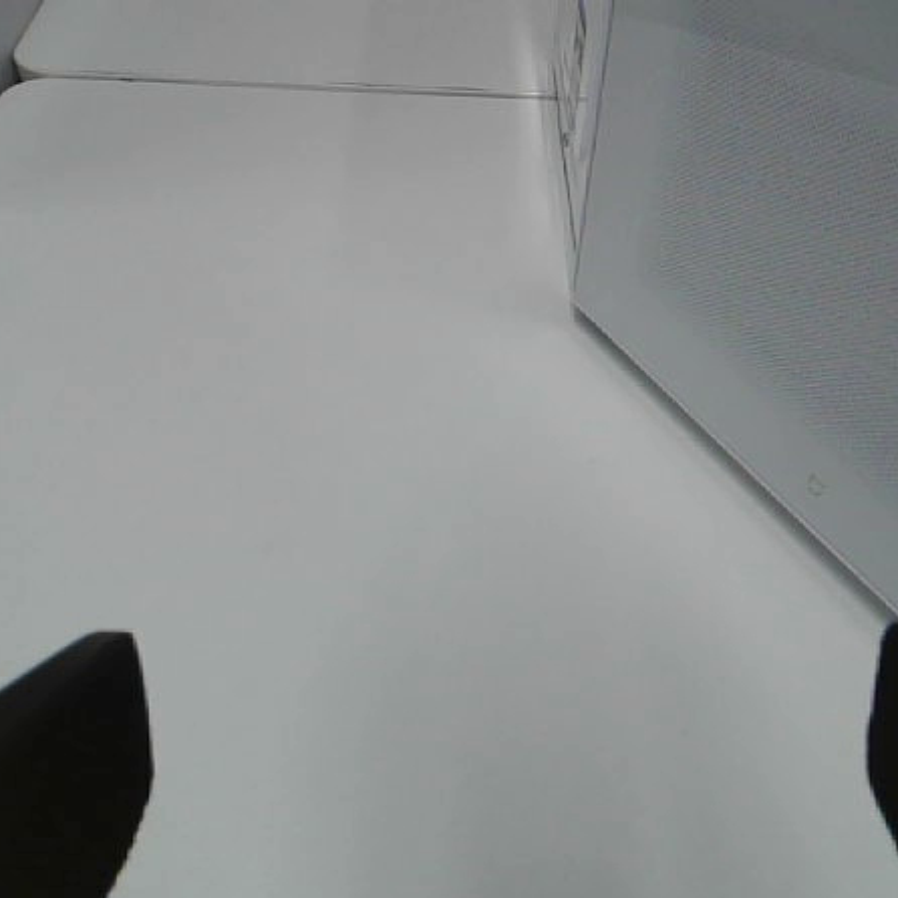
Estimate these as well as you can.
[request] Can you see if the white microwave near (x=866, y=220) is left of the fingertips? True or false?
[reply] false
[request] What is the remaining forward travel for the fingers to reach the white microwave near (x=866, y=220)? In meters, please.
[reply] 0.257 meters
